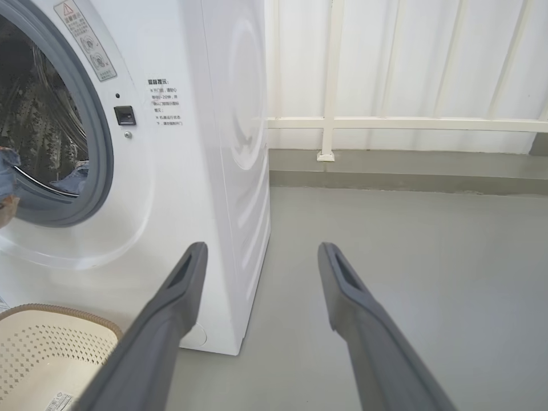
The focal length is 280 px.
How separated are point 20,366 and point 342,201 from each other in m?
0.910

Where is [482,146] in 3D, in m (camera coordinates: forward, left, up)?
(1.100, -0.793, 0.225)

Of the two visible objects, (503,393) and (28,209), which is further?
(503,393)

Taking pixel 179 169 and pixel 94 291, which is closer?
pixel 179 169

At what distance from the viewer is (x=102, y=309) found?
1.545 ft

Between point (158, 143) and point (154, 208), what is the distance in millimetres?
88

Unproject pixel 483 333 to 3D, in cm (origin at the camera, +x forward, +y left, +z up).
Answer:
(55.0, -40.0, -24.4)

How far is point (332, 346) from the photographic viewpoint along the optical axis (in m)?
0.535

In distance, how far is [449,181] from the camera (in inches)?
38.45

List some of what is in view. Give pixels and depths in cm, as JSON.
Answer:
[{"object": "rail", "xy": [430, 123], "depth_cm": 97.1}, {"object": "machine", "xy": [185, 170], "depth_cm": 30.3}, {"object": "basket", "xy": [20, 353], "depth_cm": 46.4}]

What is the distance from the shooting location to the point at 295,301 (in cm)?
62.2

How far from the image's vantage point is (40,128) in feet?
1.738

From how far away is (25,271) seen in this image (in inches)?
17.63

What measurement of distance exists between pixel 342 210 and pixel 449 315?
41.4 cm

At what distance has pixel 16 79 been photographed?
49.3 centimetres

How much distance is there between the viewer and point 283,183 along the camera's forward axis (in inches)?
41.41

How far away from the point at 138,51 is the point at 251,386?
1.688 feet

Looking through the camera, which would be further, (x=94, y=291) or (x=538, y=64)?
(x=538, y=64)
